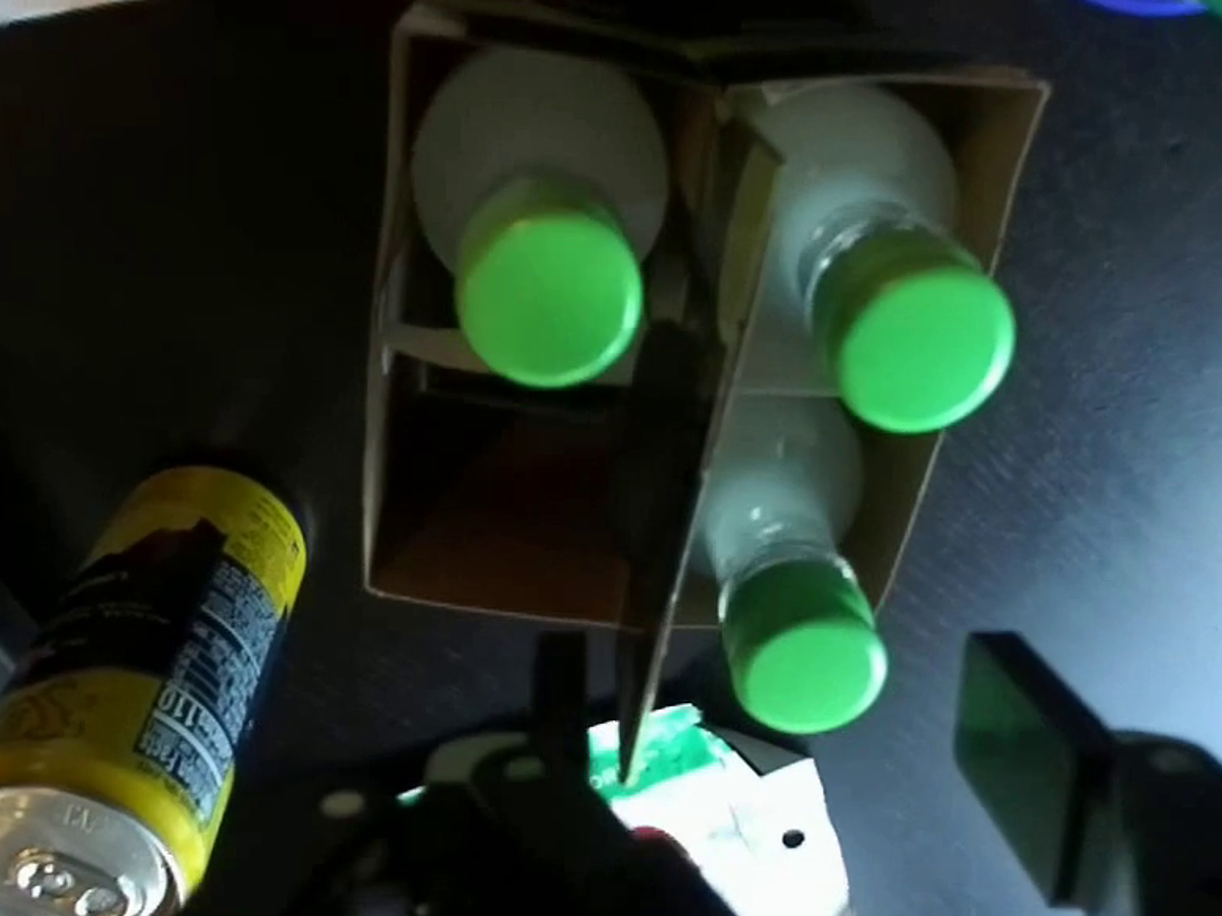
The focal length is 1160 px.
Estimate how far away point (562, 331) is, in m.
0.165
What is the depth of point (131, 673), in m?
0.260
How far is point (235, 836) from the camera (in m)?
0.435
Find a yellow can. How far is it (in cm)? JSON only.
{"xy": [84, 793], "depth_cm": 23.4}
